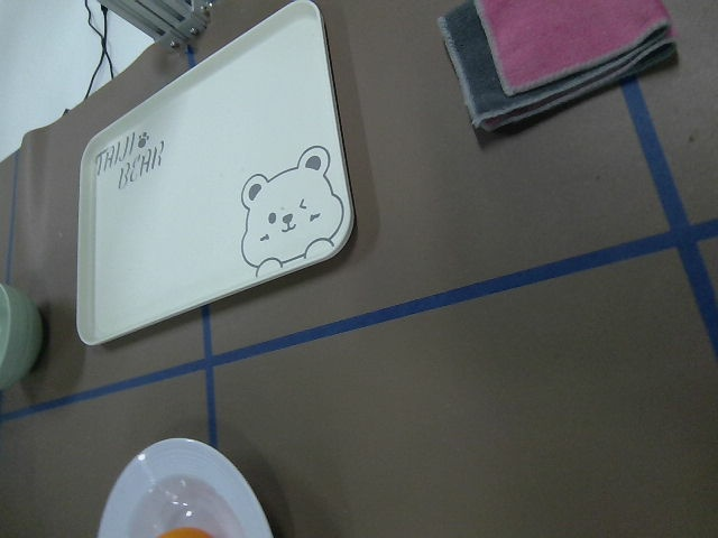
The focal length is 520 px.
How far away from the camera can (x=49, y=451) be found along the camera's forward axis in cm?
59.0

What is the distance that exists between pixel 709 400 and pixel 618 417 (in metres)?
0.046

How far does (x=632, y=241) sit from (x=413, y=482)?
211 mm

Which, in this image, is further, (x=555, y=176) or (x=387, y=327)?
(x=387, y=327)

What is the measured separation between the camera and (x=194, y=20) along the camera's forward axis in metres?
0.573

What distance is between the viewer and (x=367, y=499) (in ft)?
1.211

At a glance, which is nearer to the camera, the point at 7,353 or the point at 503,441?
the point at 503,441

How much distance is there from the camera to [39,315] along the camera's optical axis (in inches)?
25.12

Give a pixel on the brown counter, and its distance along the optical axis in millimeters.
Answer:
(504, 392), 333 millimeters

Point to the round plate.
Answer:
(136,503)

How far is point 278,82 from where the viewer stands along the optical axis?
0.504 meters

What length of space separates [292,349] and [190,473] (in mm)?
135

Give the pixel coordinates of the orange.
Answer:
(185, 534)

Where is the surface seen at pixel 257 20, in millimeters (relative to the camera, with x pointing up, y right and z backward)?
(258, -106, -540)

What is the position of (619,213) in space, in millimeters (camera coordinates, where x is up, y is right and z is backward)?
(33, 160, -317)

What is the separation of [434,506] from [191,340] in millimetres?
278

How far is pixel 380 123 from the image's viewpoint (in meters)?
0.429

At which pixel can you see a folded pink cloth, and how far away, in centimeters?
[572, 38], 34.2 centimeters

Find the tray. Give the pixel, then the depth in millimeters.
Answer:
(202,189), 534 millimeters

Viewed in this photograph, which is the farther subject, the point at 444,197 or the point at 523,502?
the point at 444,197

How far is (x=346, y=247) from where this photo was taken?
16.64 inches

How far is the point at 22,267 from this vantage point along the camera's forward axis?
708 millimetres
